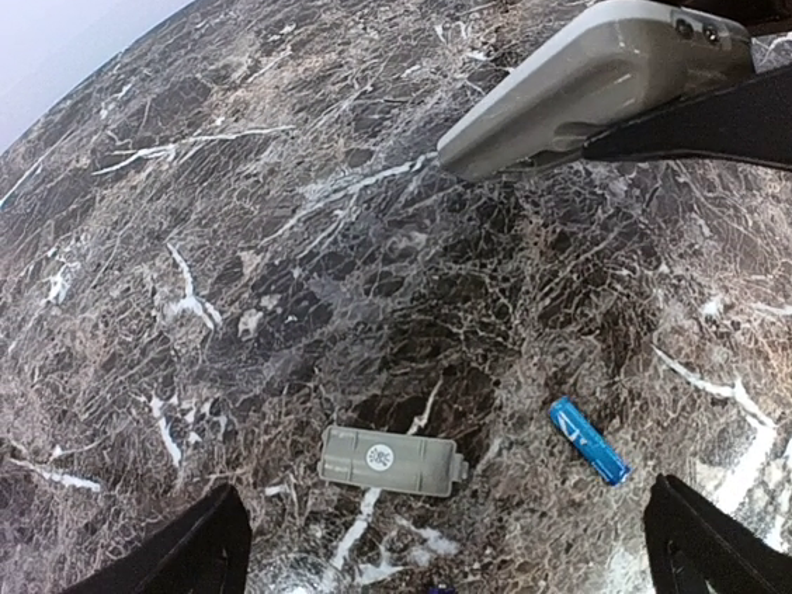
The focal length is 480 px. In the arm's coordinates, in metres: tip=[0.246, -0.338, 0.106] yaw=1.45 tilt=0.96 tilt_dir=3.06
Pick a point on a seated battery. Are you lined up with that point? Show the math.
Seated battery: pixel (407, 464)
Going straight down, the gripper lands at: (463, 517)
Offset right in the picture ≈ -0.022 m
Offset up in the picture ≈ 0.024 m
Picture right, in the arm's axes = (cos(yaw), sin(yaw)) = (cos(1.45), sin(1.45)) = (0.121, 0.993)
Picture up, in the arm's axes = (-sin(yaw), cos(yaw)) = (-0.993, 0.121)
Move = offset right × picture right + offset up × picture up = -0.022 × (0.121, 0.993) + 0.024 × (-0.993, 0.121) = (-0.026, -0.019) m
Goal = tip + move = (0.246, -0.338) + (-0.026, -0.019) = (0.220, -0.357) m
Distance to move = √((-0.026)² + (-0.019)²) = 0.032 m
Lined up (within 0.02 m)? 0.032 ≥ 0.02, so no
